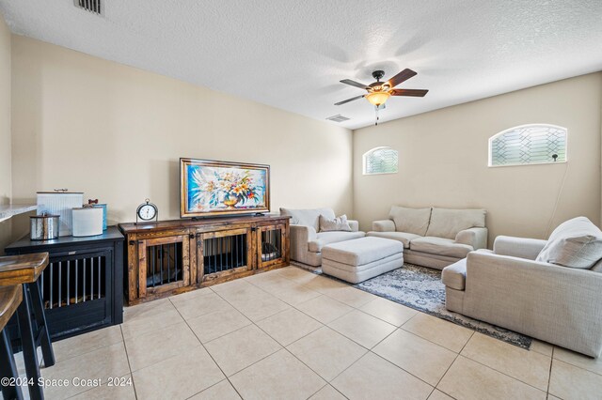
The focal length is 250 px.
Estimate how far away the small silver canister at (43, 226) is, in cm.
215.0
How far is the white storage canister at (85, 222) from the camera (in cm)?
235.7
